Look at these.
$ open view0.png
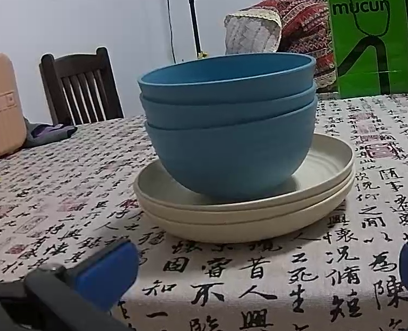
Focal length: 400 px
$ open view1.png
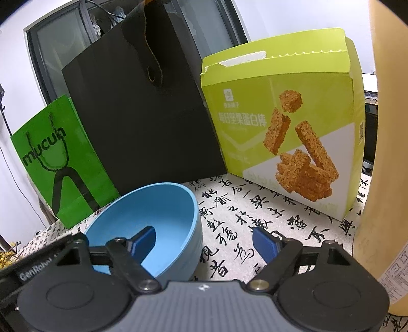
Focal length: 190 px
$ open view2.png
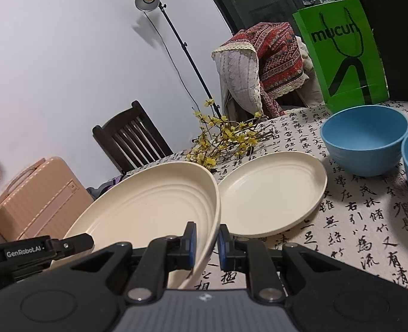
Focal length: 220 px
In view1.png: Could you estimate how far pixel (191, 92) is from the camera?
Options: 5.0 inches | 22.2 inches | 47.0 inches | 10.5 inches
10.5 inches
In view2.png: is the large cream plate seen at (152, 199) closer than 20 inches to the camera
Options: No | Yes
Yes
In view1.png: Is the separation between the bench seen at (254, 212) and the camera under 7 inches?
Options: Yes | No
No
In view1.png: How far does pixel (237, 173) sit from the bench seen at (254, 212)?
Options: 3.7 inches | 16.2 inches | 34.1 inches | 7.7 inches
3.7 inches
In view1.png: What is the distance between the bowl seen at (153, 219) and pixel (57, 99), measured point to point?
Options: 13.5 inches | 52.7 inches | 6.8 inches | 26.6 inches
13.5 inches
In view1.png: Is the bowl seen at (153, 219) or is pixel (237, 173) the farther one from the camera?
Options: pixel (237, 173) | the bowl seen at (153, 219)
pixel (237, 173)
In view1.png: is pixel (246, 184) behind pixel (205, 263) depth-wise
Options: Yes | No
Yes
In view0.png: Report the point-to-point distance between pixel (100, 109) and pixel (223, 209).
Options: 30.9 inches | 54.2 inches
54.2 inches
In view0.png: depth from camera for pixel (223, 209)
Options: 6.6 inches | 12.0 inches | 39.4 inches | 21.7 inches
12.0 inches
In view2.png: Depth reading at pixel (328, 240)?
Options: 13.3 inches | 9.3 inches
9.3 inches
